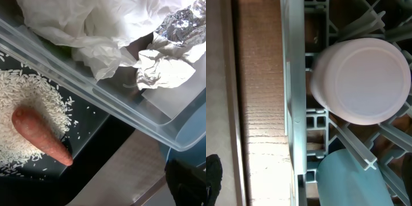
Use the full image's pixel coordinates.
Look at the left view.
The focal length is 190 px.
How wide should I open the fingers to get around the orange carrot seen at (x=40, y=135) (mm)?

Approximately 24 millimetres.

Estimate the camera's range to the orange carrot seen at (x=40, y=135). Measure in mm.

Approximately 192 millimetres.

Report the depth value at the foil scrap seen at (x=189, y=20). Measure in mm.

Approximately 148 millimetres.

